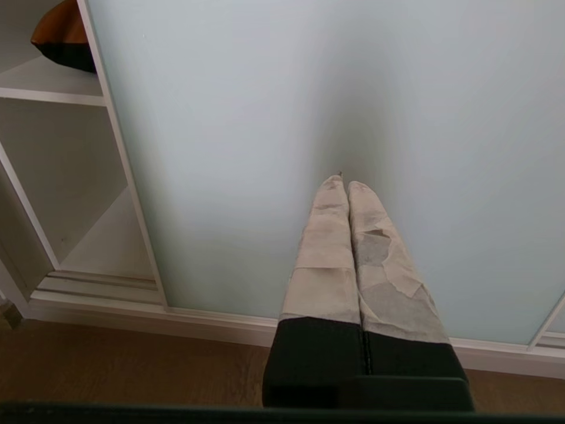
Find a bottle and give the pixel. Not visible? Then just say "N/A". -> N/A
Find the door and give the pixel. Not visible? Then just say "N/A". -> (461, 147)
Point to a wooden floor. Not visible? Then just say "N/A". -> (107, 365)
